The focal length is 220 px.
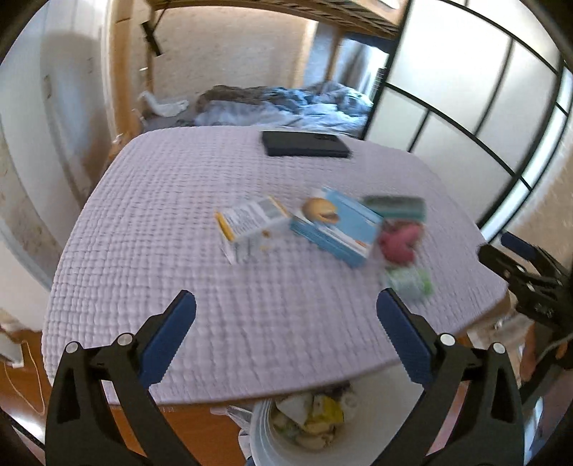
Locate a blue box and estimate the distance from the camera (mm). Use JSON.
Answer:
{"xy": [337, 229], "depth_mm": 204}

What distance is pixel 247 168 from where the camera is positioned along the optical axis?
0.282 meters

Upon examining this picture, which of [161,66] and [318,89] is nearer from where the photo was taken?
[161,66]

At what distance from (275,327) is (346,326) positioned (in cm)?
5.9

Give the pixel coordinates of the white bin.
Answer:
(265, 441)

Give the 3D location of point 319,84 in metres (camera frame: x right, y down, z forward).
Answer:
(0.399, -1.652, 2.016)

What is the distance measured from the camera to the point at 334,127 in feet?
4.210

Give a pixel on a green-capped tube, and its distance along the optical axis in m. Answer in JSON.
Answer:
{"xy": [408, 281], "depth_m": 0.200}

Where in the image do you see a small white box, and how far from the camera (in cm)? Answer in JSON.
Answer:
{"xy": [247, 226], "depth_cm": 17.0}

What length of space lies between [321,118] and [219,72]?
128.7 centimetres

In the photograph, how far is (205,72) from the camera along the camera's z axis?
1655 mm

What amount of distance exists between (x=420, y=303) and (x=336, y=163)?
0.242 meters

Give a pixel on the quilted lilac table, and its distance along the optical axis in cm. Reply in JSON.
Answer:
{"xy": [172, 229], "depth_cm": 19.8}

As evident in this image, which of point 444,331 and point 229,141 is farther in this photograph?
point 229,141

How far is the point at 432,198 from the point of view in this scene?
339 mm

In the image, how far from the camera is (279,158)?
1.023 ft

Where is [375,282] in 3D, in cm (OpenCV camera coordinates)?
(8.9, 4.8, 19.9)

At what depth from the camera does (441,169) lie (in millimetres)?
663

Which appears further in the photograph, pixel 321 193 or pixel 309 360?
pixel 321 193

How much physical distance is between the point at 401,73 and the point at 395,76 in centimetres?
3.4

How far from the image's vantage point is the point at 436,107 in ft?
1.850

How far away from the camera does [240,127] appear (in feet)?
1.205

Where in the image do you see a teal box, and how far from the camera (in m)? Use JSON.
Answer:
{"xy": [394, 206], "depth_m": 0.229}
